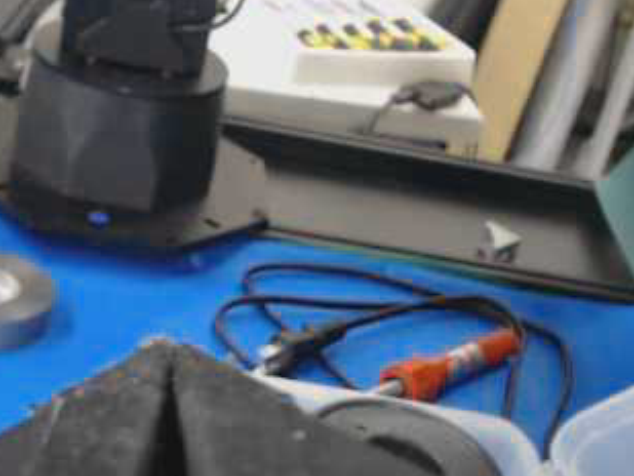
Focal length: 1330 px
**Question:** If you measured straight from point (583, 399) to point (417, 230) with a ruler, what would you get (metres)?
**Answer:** 0.191 metres

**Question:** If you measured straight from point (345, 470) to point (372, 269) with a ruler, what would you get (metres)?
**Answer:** 0.660 metres

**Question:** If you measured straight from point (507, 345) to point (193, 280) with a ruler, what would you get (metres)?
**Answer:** 0.169 metres

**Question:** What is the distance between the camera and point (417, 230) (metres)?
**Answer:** 0.831 metres

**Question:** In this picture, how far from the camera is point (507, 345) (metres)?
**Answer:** 0.694 metres

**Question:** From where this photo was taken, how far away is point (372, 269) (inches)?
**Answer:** 30.3 inches

